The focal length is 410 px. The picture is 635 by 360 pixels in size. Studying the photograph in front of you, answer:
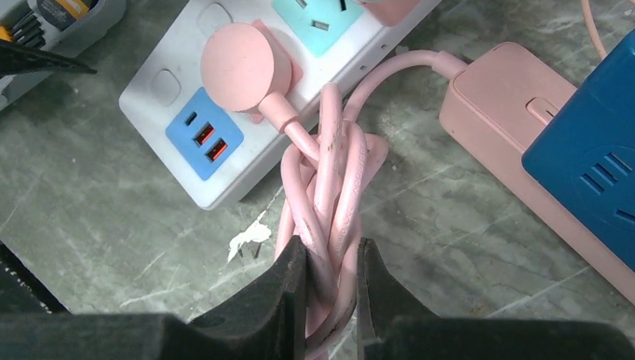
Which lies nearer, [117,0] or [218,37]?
[218,37]

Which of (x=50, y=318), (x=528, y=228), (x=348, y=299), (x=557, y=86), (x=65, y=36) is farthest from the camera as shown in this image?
(x=65, y=36)

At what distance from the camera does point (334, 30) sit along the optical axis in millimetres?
171

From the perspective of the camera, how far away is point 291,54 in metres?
0.178

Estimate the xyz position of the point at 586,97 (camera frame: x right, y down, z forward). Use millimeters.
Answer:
(73, -23, 105)

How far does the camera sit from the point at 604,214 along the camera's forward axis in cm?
12.1

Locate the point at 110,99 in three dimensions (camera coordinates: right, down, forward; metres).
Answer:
(-0.129, -0.050, 0.266)

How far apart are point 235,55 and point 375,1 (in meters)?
0.060

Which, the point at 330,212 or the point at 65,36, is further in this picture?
the point at 65,36

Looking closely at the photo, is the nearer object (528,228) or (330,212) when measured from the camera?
(330,212)

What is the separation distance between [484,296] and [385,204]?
6.8 centimetres

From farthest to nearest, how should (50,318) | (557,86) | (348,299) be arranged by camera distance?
(557,86)
(348,299)
(50,318)

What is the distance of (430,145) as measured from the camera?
0.205 m

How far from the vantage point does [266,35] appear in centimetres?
17.0

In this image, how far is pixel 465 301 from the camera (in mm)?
198

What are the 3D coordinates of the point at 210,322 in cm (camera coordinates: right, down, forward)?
(-1.9, 2.6, 7.4)

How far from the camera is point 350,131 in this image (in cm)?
15.1

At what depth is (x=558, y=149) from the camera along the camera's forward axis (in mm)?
123

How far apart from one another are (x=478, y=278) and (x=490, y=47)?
116 mm

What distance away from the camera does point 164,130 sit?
0.692 feet

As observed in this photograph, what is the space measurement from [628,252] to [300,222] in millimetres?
108

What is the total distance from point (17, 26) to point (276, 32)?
19.4 cm

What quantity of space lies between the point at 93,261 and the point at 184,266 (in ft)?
0.220
